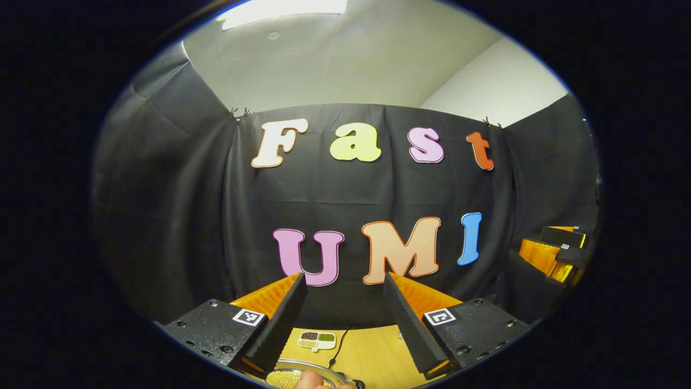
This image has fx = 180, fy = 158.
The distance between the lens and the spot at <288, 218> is 65cm.
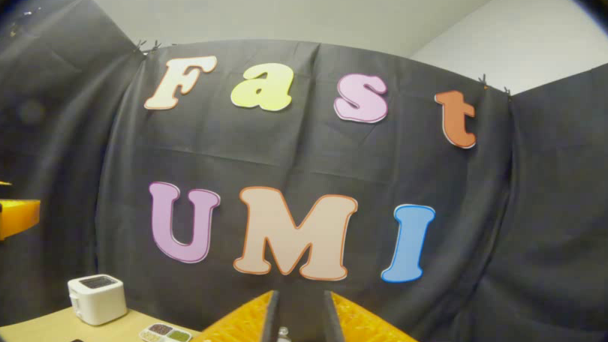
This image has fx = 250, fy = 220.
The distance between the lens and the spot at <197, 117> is 72cm.
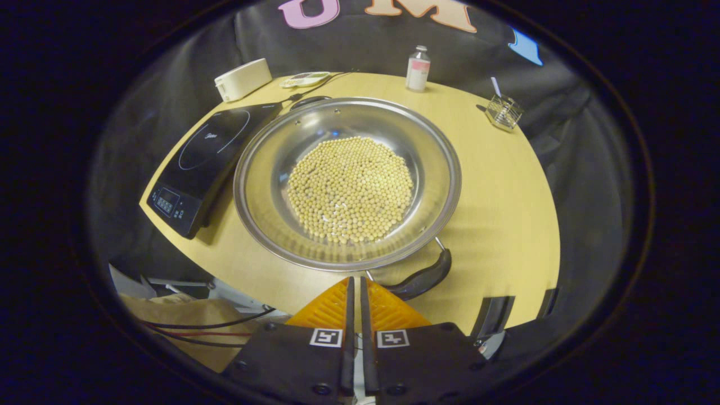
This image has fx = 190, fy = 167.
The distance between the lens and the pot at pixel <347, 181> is 25cm.
